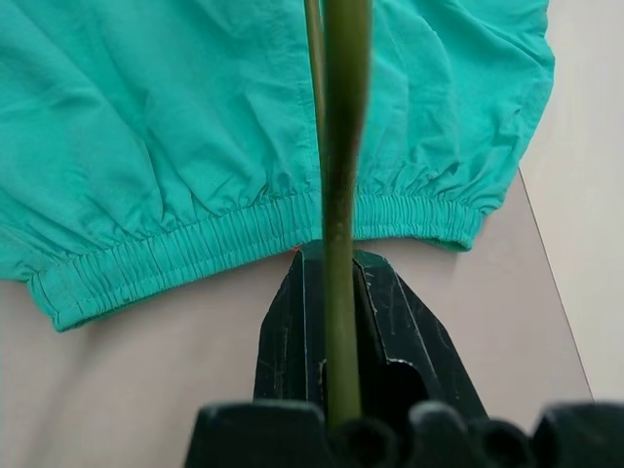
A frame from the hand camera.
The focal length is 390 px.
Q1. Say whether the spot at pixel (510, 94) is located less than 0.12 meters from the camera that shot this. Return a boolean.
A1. false

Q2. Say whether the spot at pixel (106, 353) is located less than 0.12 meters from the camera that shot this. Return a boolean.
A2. false

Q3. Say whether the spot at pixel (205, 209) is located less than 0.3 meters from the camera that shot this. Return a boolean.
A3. true

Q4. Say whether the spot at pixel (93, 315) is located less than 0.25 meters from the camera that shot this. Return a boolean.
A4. true

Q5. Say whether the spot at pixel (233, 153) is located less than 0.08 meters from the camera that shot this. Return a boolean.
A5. false

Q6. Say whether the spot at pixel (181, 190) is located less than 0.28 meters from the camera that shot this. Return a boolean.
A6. true

